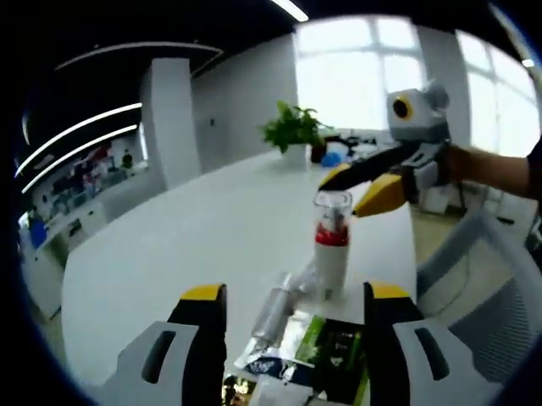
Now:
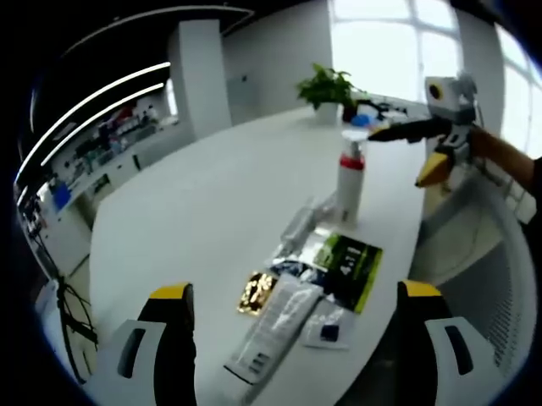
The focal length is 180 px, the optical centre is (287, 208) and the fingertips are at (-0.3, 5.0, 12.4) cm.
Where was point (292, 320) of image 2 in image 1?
out of view
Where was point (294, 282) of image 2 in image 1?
[276, 385]
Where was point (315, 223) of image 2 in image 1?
[292, 305]
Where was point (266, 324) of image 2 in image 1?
out of view
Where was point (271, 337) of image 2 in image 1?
out of view
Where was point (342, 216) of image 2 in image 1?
[325, 295]
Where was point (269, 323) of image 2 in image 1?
out of view
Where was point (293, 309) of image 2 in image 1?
out of view
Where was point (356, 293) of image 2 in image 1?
[353, 386]
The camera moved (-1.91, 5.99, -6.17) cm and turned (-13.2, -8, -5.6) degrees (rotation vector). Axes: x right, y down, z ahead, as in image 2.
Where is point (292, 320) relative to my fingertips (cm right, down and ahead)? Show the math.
Match in image 1: out of view, so can't triangulate
Estimated depth: about 18.0 cm
Right of the camera: about 0.6 cm
Down from the camera: about 13.0 cm
Offset = (right, down, depth) - fingertips = (0.6, 13.0, 18.0) - (-0.3, 5.0, 12.4) = (0.9, 8.0, 5.6) cm
Between the fingers? no
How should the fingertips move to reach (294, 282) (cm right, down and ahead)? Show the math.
Match in image 1: (276, 385)
Lens distortion: too large to triangulate
Estimated depth: about 22.6 cm
Right of the camera: about 0.9 cm
Down from the camera: about 10.0 cm
Offset = (right, down, depth) - fingertips = (0.9, 10.0, 22.6) - (-0.3, 5.0, 12.4) = (1.2, 5.0, 10.2) cm
Between the fingers? no
